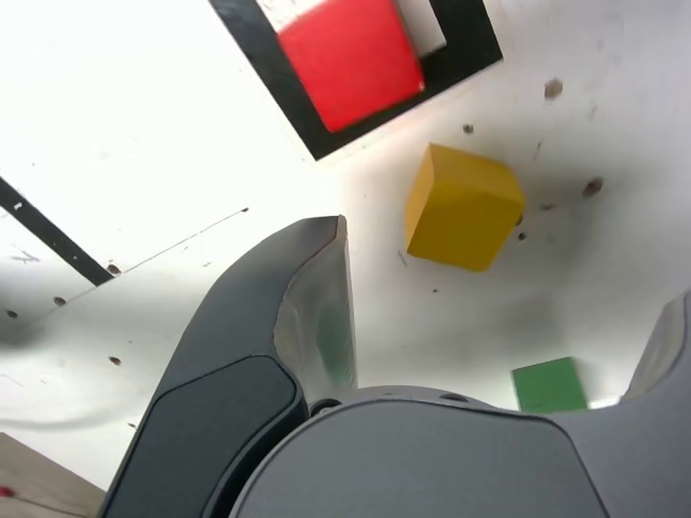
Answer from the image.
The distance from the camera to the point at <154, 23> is 18.5 cm.
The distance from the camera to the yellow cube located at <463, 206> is 17.7 cm.
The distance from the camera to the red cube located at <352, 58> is 14.8 cm.
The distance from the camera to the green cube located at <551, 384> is 27.5 cm.
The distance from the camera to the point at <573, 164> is 20.3 cm.
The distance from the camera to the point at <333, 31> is 14.3 cm.
